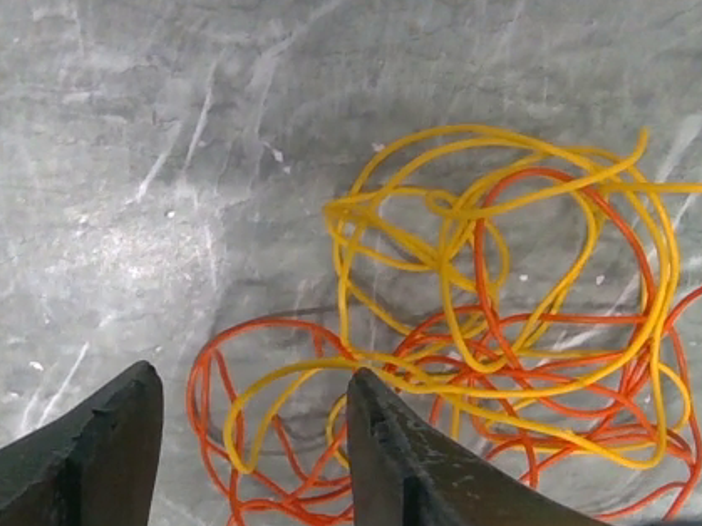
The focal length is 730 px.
How far from the camera would you say pixel (x=429, y=168) is in inches? Just the number.
7.8

Give me the range from the camera to pixel (x=476, y=431). Give it in inches. Just the number.
9.2

How far would I have to move to get from pixel (x=461, y=309) to pixel (x=476, y=431) in a straight line in inches? Just the number.
1.8

